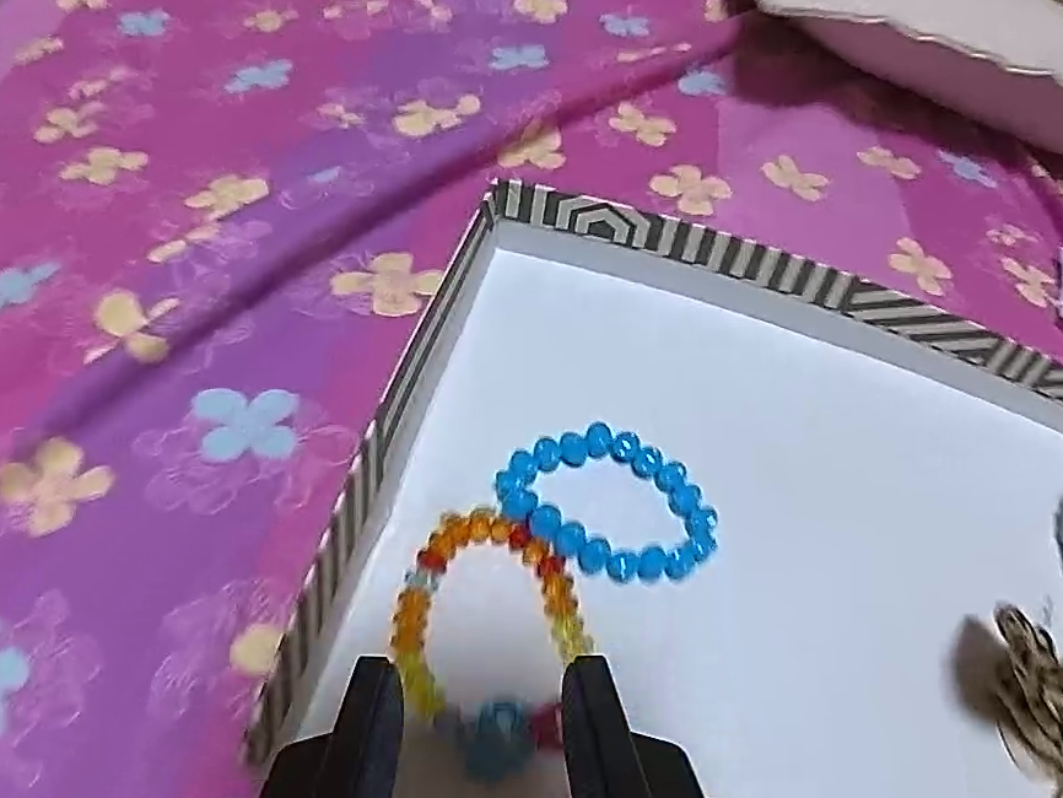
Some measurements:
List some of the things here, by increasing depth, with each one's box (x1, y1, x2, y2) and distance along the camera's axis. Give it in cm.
- multicolored beaded bracelet: [390, 508, 592, 782], 19.8 cm
- blue beaded bracelet: [495, 421, 718, 584], 22.6 cm

